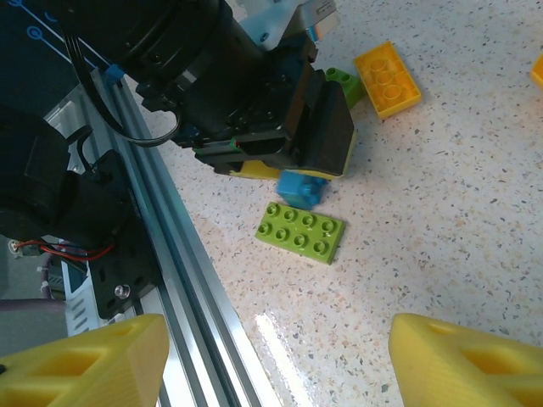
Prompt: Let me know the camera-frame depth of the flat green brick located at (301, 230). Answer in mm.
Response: 246

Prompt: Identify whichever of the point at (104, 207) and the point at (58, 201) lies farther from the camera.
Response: point at (104, 207)

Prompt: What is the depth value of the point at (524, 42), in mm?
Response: 236

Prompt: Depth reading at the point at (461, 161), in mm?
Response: 223

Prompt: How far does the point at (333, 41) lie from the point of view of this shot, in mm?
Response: 321

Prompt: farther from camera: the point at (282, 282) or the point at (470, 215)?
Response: point at (282, 282)

